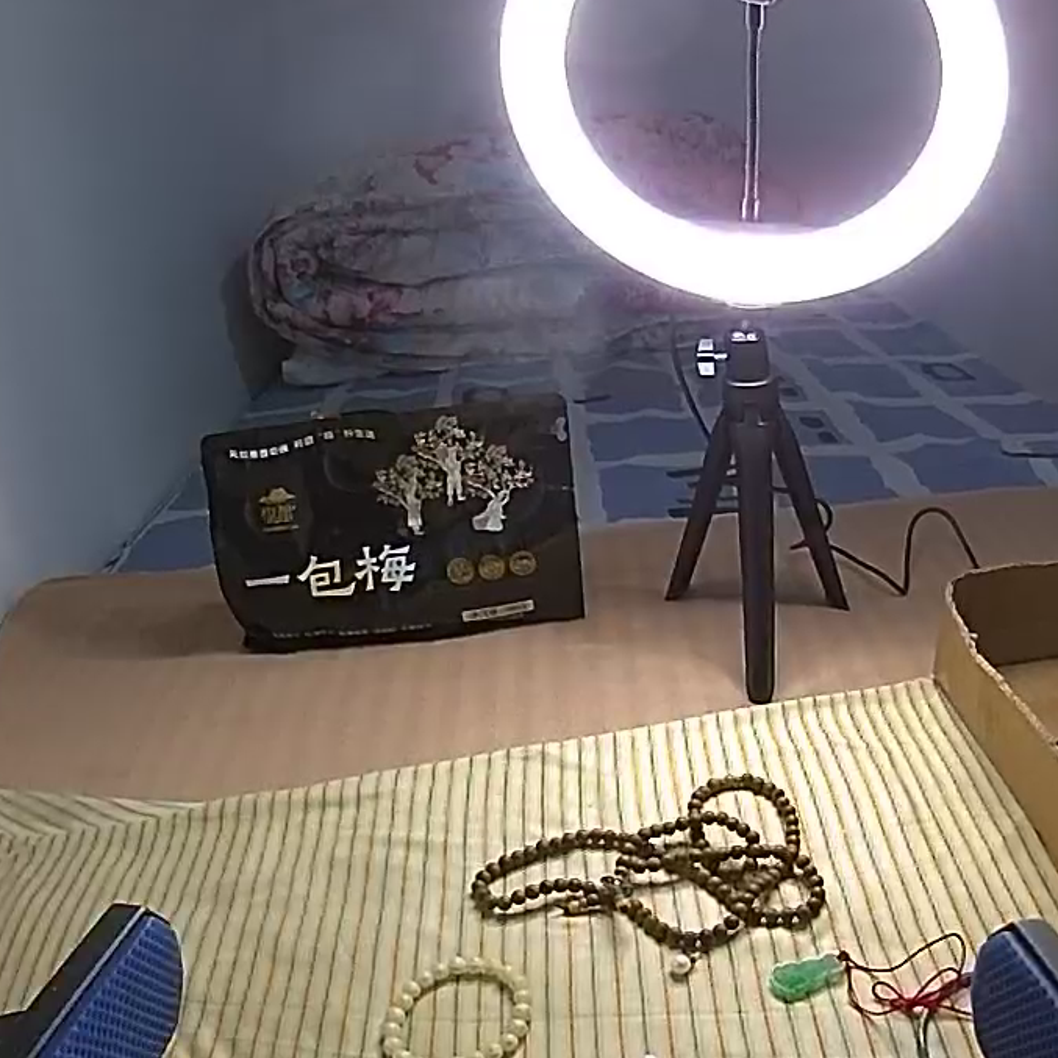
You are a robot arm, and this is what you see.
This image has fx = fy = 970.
**Please estimate the real-world length of the dark printed bag, taking its longest visible dimension.
[A] 0.107 m [B] 0.232 m**
B

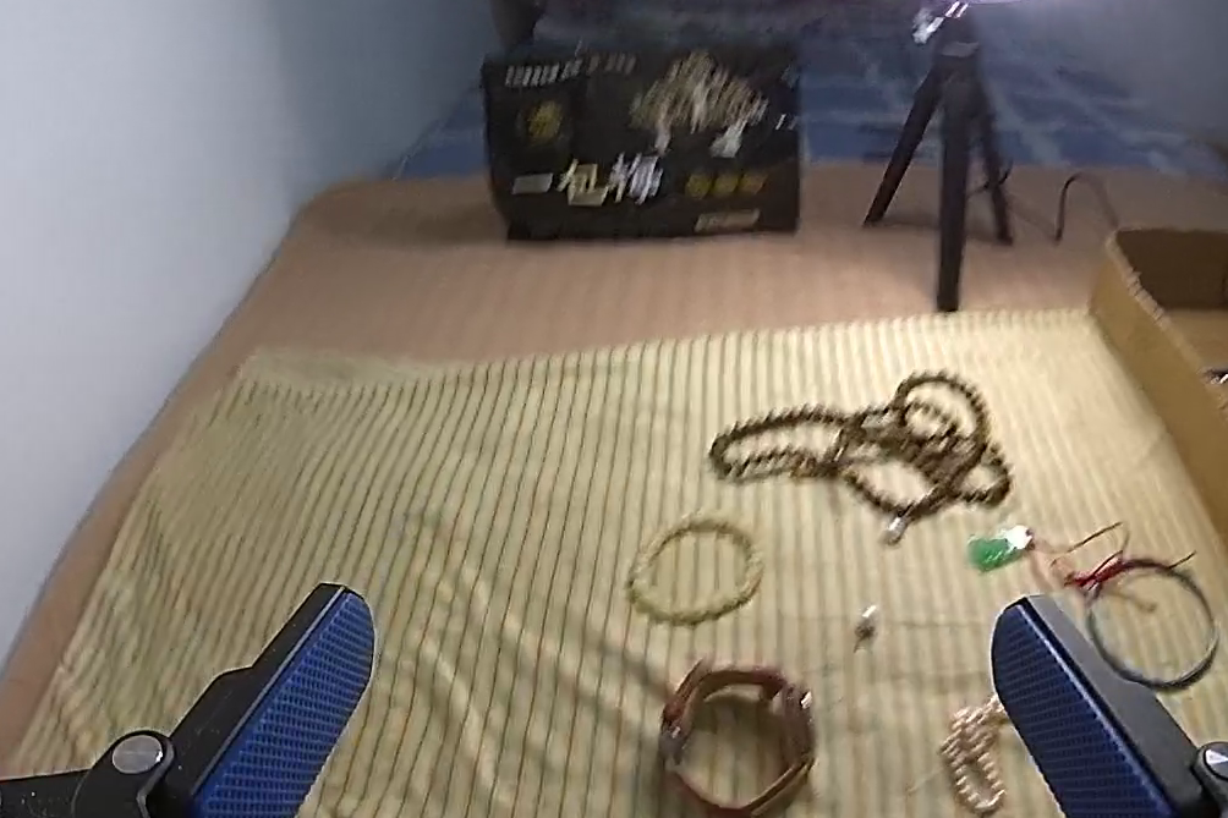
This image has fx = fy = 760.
**Please estimate the real-world length of the box at (656, 138), taking its longest visible dimension.
[A] 0.131 m [B] 0.231 m [C] 0.406 m**
B

